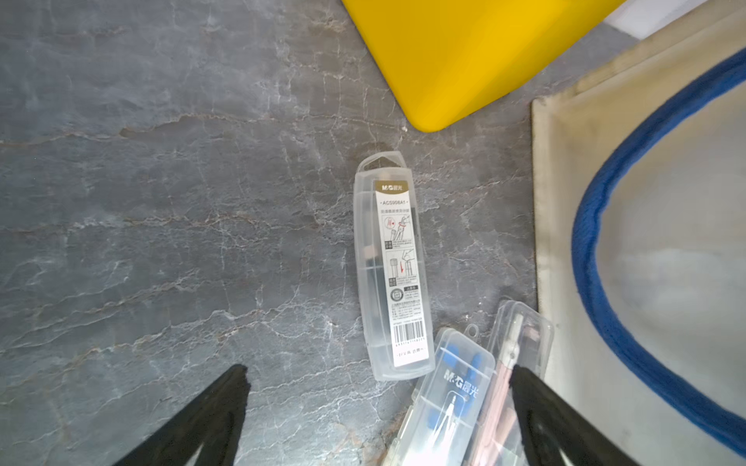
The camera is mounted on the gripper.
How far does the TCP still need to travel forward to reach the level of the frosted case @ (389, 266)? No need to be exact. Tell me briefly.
Approx. 8 centimeters.
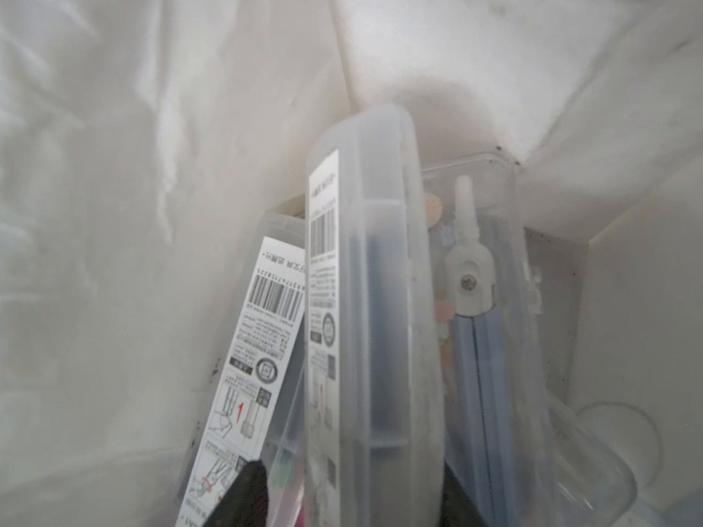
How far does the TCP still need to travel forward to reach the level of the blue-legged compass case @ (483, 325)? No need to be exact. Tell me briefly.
Approx. 2 centimeters.
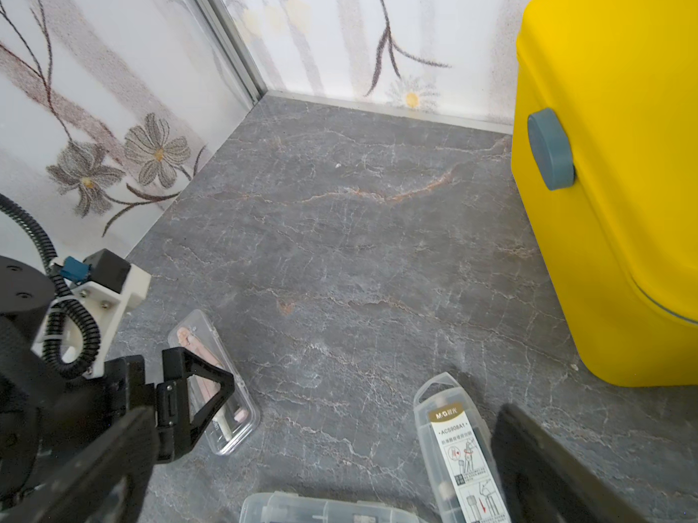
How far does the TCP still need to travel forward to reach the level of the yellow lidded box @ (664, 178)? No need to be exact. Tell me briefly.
Approx. 8 centimeters.
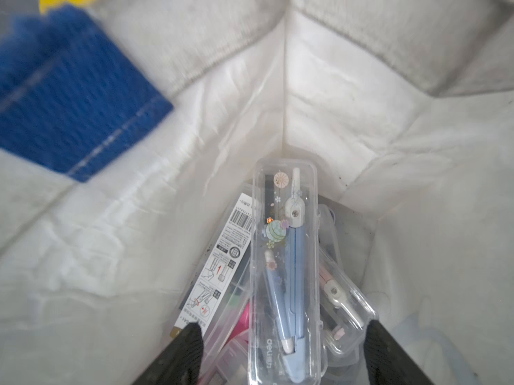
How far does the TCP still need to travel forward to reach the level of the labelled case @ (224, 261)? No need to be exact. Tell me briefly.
Approx. 8 centimeters.
